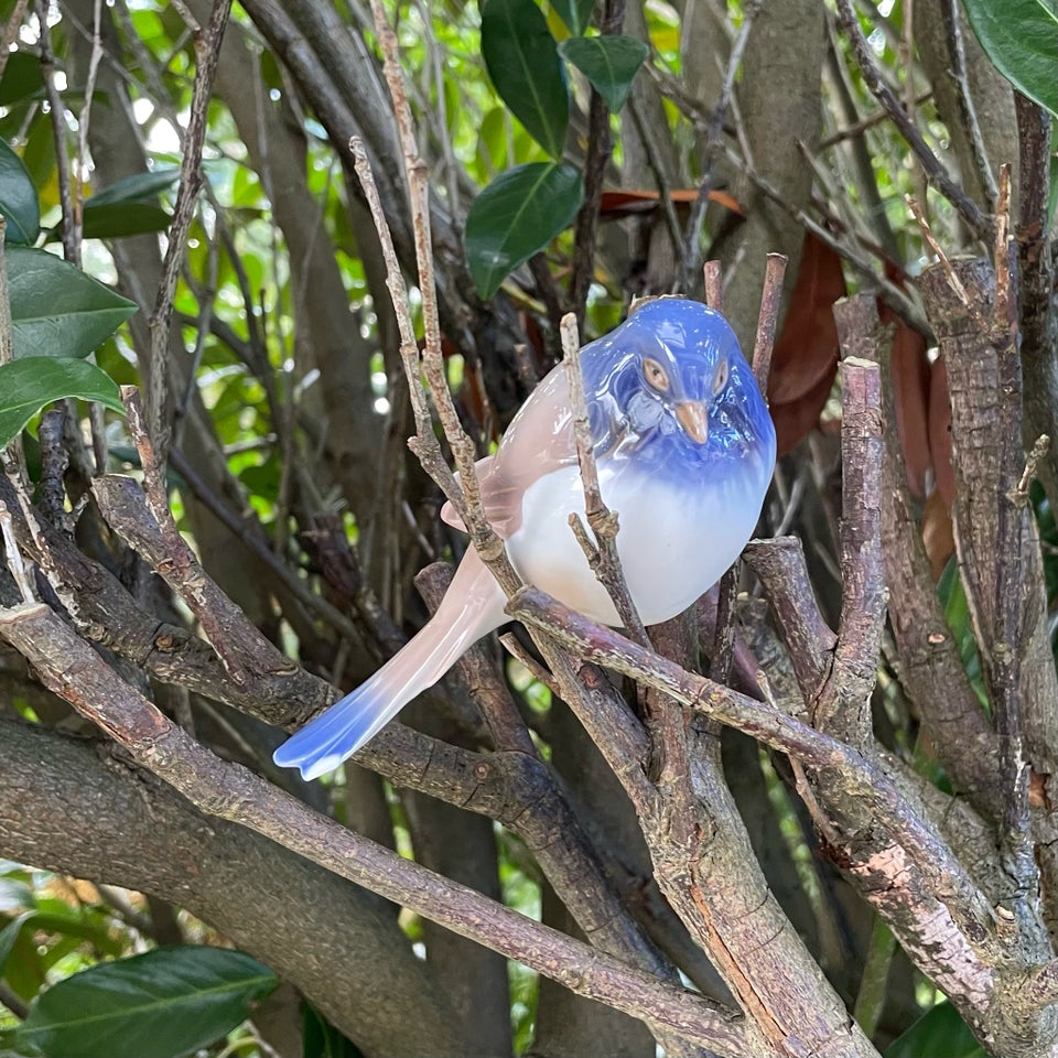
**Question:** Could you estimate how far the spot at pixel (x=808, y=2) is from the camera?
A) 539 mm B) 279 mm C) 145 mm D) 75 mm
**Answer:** A)

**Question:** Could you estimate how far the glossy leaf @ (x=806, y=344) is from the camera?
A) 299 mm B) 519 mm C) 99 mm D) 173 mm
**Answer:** B)

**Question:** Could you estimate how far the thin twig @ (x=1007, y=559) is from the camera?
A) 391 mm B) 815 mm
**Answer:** A)

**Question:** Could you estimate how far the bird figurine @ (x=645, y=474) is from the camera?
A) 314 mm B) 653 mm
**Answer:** A)

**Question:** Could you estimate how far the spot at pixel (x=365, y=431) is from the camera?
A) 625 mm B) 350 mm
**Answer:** A)

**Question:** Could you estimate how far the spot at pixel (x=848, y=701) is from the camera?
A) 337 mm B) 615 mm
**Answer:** A)

